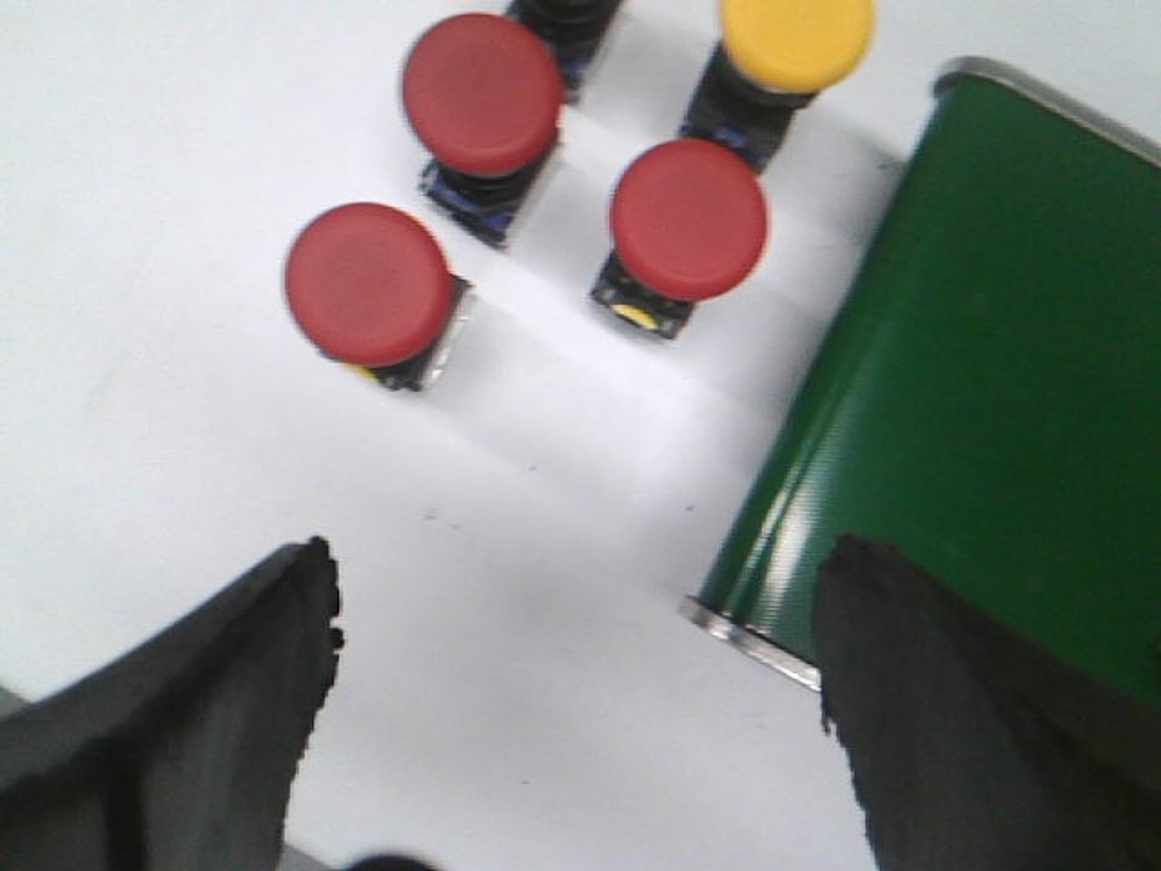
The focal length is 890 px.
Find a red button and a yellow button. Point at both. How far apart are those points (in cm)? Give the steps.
Red button: pixel (481, 80), depth ≈ 21.1 cm
Yellow button: pixel (800, 46), depth ≈ 21.6 cm
Difference in the image plane ≈ 7.7 cm
Depth difference = 21.6 - 21.1 = 0.5 cm
Straight-line distance = sqrt(difference in the image plane^2 + depth difference^2) = sqrt(7.7^2 + 0.5^2) = 7.7 cm
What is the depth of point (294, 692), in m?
0.107
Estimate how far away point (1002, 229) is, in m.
0.221
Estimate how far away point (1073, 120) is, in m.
0.222
